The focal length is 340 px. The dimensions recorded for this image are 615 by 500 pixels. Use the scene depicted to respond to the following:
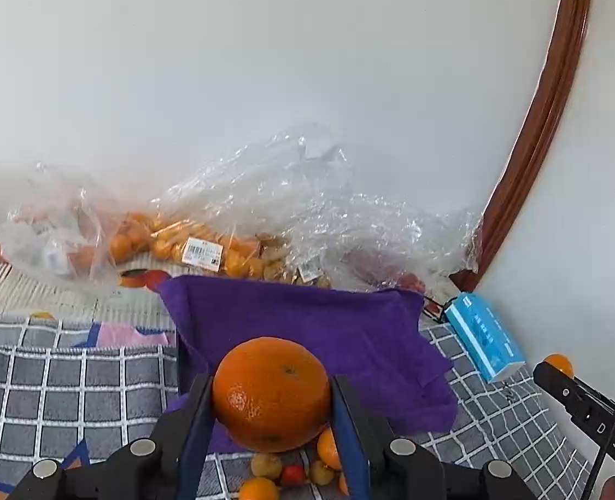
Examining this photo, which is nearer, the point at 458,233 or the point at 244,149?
the point at 244,149

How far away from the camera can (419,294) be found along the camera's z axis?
526 millimetres

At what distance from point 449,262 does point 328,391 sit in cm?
61.4

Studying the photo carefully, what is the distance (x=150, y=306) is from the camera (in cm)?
37.1

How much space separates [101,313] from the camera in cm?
33.3

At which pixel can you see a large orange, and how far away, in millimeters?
[270,395], 94 millimeters

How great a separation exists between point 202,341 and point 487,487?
340 mm

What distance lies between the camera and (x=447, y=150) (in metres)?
0.619

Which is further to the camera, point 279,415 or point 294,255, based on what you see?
point 294,255

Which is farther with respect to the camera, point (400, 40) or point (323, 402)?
point (400, 40)

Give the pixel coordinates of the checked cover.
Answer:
[59, 400]

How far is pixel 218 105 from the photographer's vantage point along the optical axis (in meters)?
0.454

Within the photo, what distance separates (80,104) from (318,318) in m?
0.469

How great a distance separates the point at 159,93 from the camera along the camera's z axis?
1.357ft

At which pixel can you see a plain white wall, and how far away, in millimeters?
(223, 82), 438 millimeters

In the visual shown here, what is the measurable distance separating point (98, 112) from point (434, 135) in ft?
1.891

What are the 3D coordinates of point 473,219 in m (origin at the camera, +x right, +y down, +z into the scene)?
(0.337, -0.070, 0.625)

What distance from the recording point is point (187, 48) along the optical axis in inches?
15.43

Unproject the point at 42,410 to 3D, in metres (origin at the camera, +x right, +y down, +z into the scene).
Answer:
(-0.239, 0.139, 0.208)

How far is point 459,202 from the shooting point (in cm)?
70.2
